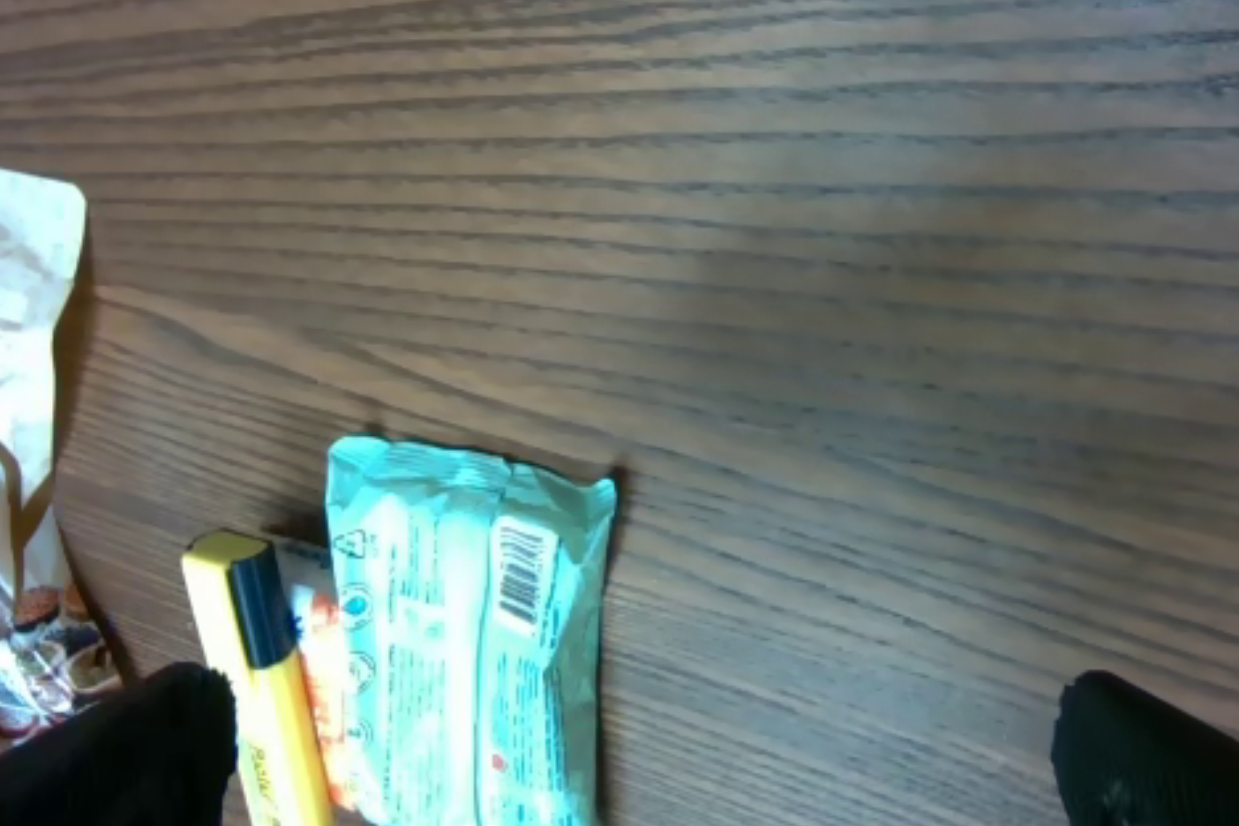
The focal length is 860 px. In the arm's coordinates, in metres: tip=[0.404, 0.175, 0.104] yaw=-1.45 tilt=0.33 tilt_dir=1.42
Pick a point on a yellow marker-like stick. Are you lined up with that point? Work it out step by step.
Yellow marker-like stick: pixel (236, 594)
Spot straight below the gripper: (806, 398)
Gap right in the picture ≈ -0.137 m
Gap up in the picture ≈ -0.059 m
Picture right, in the arm's axes = (cos(yaw), sin(yaw)) = (cos(-1.45), sin(-1.45)) = (0.121, -0.993)
Picture up, in the arm's axes = (-sin(yaw), cos(yaw)) = (0.993, 0.121)
Move = gap right × picture right + gap up × picture up = -0.137 × (0.121, -0.993) + (-0.059) × (0.993, 0.121) = (-0.075, 0.129) m
New position = tip + move = (0.404, 0.175) + (-0.075, 0.129) = (0.329, 0.304) m
Length of the move = √((-0.075)² + 0.129²) = 0.149 m
Lined up (within 0.02 m)? 0.149 ≥ 0.02, so no
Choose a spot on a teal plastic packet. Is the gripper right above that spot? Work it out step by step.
Teal plastic packet: pixel (472, 536)
Spot straight below the gripper: (806, 398)
Gap right in the picture ≈ -0.077 m
Gap up in the picture ≈ -0.040 m
Picture right, in the arm's axes = (cos(yaw), sin(yaw)) = (cos(-1.45), sin(-1.45)) = (0.121, -0.993)
Picture up, in the arm's axes = (-sin(yaw), cos(yaw)) = (0.993, 0.121)
Move = gap right × picture right + gap up × picture up = -0.077 × (0.121, -0.993) + (-0.040) × (0.993, 0.121) = (-0.049, 0.072) m
New position = tip + move = (0.404, 0.175) + (-0.049, 0.072) = (0.355, 0.247) m
Length of the move = √((-0.049)² + 0.072²) = 0.087 m
Lined up (within 0.02 m)? 0.087 ≥ 0.02, so no
